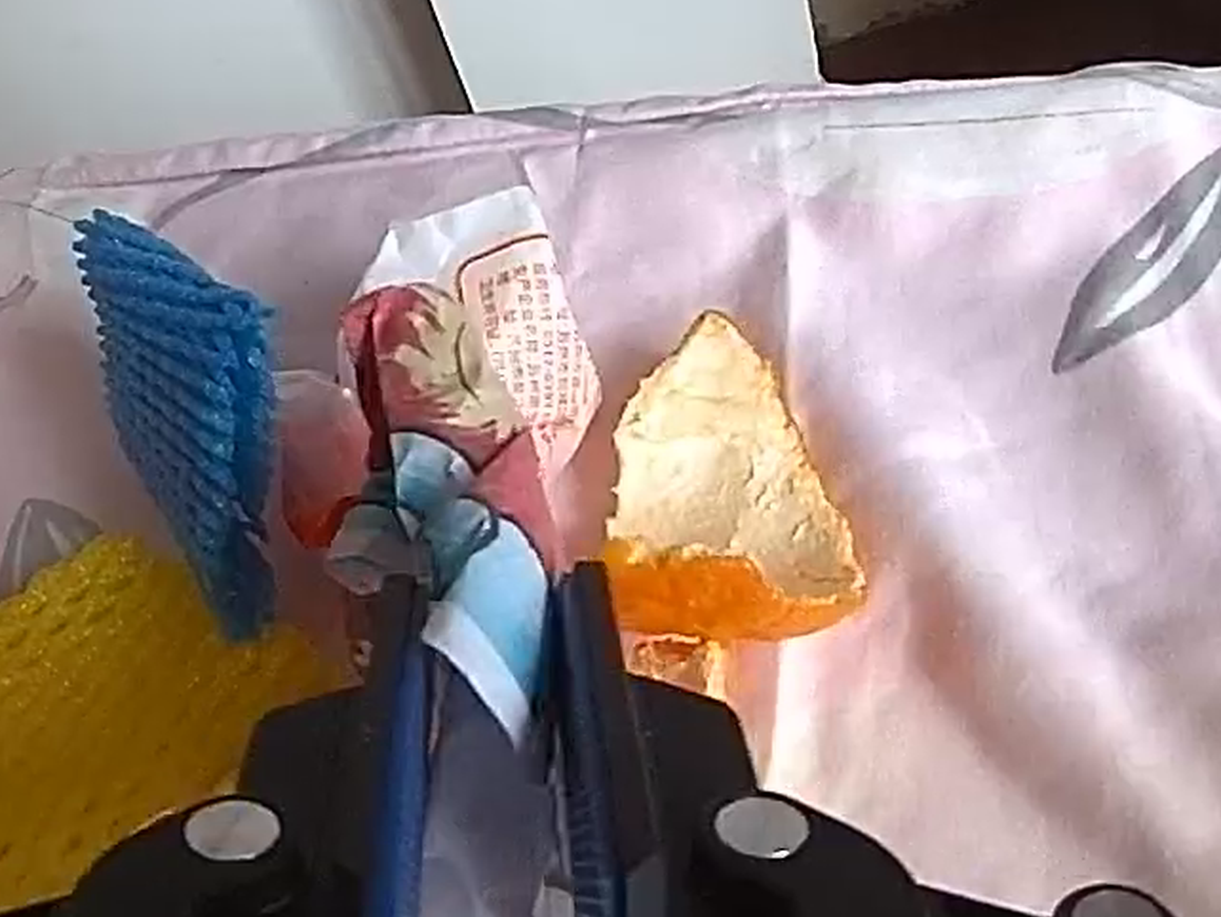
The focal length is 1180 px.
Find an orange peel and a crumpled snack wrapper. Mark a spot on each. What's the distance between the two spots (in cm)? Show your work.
Orange peel: pixel (733, 495), depth ≈ 19.8 cm
Crumpled snack wrapper: pixel (463, 381), depth ≈ 14.3 cm
Gap across the image ≈ 5.1 cm
Depth gap = 19.8 − 14.3 = 5.5 cm
Distance = √(gap across the image² + depth gap²) = √(5.1² + 5.5²) = 7.5 cm
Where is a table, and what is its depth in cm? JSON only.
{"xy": [1151, 419], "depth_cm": 18.0}
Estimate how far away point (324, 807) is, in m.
0.083
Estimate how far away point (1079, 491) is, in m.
0.176
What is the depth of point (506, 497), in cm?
12.4
